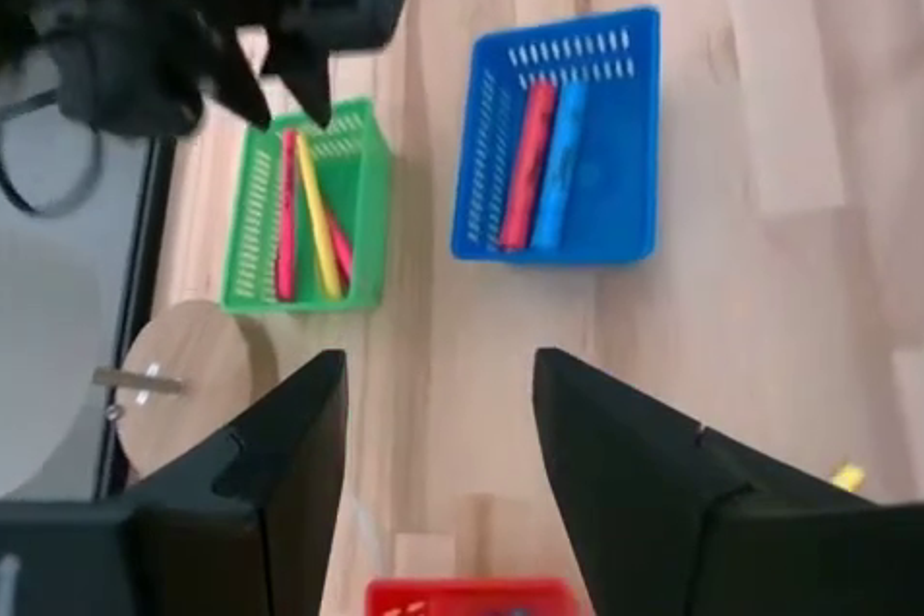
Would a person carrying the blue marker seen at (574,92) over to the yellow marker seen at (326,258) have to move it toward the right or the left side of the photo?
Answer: Left.
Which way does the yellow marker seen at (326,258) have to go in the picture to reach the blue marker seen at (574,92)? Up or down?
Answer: Up.
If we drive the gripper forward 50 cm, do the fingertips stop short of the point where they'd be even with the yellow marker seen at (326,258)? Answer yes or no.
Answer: No.
